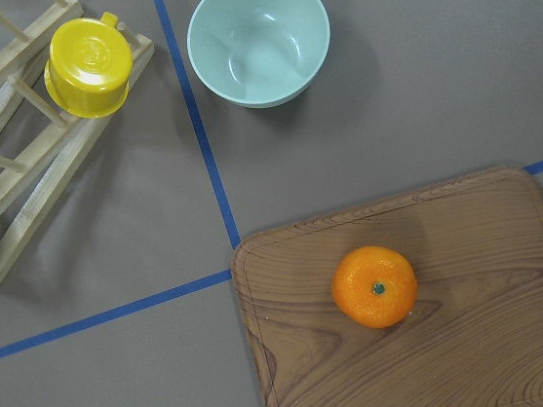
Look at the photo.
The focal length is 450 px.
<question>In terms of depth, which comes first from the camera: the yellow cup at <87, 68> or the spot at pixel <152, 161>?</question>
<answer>The yellow cup at <87, 68> is nearer the lens.</answer>
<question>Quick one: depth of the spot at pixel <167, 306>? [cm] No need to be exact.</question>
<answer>45 cm, roughly.</answer>
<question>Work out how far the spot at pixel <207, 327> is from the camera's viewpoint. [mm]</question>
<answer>437 mm, roughly.</answer>
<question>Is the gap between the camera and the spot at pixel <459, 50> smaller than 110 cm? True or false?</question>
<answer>true</answer>
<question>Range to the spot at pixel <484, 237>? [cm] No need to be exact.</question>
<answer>The camera is 41 cm from the spot at pixel <484, 237>.</answer>
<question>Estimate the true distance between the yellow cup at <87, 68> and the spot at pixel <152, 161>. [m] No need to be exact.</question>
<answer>Around 0.12 m, point to point.</answer>
